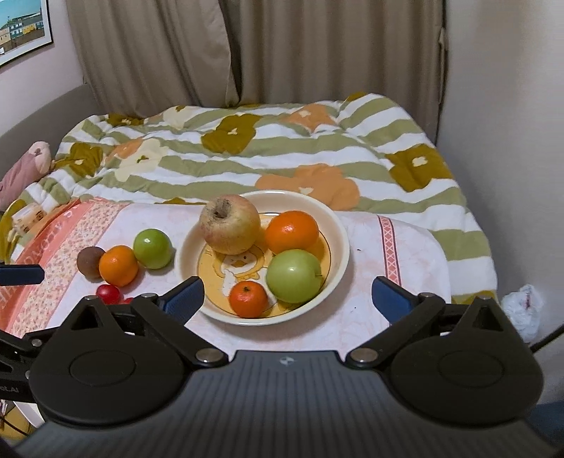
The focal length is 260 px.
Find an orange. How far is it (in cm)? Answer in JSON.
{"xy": [118, 267], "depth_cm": 27.7}
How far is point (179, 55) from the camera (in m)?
1.147
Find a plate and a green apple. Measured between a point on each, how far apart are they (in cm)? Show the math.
Plate: at (220, 272), depth: about 30.3 cm
Green apple: at (294, 279), depth: about 23.7 cm
Difference in the image plane: about 8.6 cm
Depth difference = 30.3 - 23.7 = 6.6 cm
Distance = sqrt(difference in the image plane^2 + depth difference^2) = sqrt(8.6^2 + 6.6^2) = 10.8 cm
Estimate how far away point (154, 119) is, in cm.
134.4
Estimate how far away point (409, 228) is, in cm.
32.7
